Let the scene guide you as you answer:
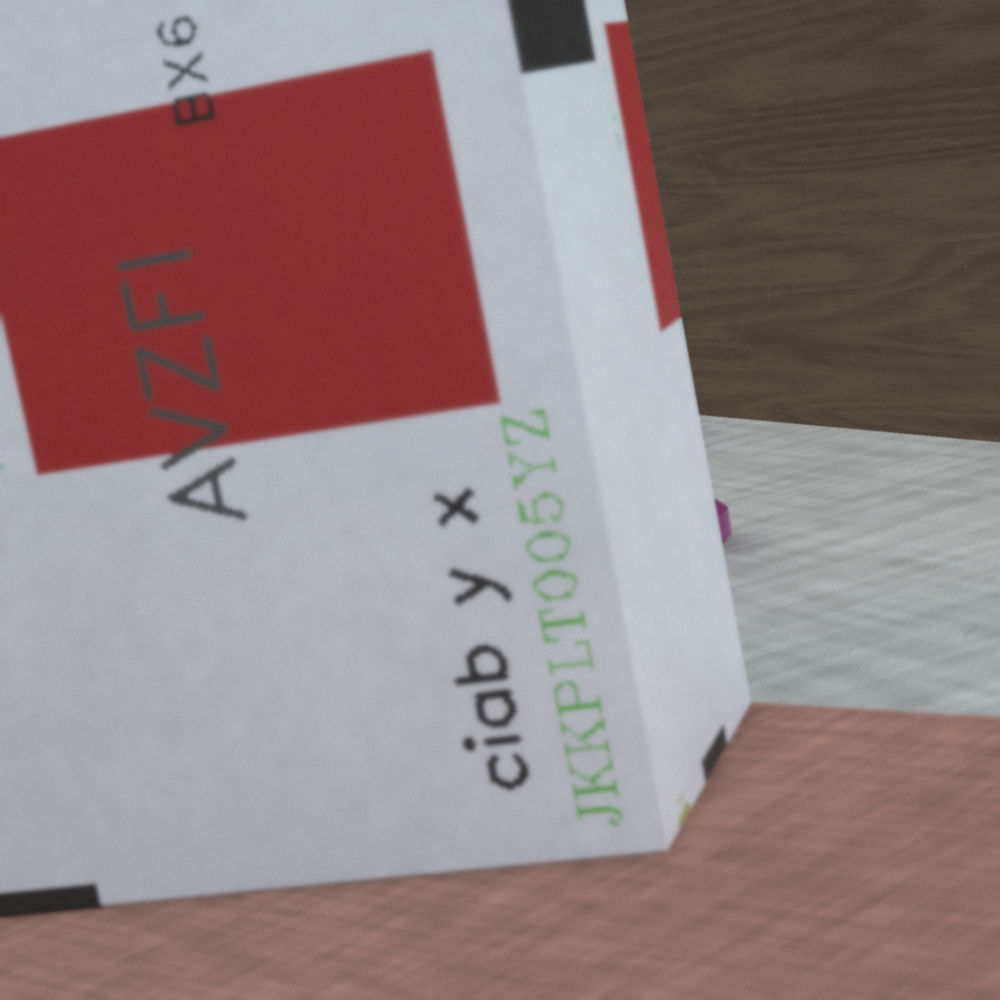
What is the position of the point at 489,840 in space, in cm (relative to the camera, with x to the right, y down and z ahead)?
(-0.1, 4.3, 30.5)

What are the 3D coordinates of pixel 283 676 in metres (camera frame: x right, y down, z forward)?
(-0.028, 0.022, 0.308)

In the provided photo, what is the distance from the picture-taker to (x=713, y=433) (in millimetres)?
631

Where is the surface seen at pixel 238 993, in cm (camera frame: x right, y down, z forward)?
(-3.0, 5.7, 28.1)

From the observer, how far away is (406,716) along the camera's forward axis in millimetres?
305

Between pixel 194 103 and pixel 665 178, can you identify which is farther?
pixel 665 178

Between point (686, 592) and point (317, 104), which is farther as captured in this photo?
point (686, 592)

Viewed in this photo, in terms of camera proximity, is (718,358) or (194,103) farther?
(718,358)

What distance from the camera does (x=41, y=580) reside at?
31.4 cm

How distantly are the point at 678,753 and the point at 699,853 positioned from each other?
17mm

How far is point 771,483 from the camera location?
0.543 m

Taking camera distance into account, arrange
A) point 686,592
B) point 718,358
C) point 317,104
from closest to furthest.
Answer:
point 317,104, point 686,592, point 718,358

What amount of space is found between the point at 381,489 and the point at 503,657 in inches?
1.01

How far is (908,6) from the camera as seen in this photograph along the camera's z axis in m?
0.737

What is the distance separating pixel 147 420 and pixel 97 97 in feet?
0.133

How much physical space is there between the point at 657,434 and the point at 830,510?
0.596ft

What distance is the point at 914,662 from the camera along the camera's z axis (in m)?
0.370

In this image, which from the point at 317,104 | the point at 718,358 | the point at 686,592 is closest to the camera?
the point at 317,104

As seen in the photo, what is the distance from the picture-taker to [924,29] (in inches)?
28.83

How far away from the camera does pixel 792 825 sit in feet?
0.990

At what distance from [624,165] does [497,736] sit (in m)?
0.081

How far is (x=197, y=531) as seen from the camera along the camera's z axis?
0.307 m
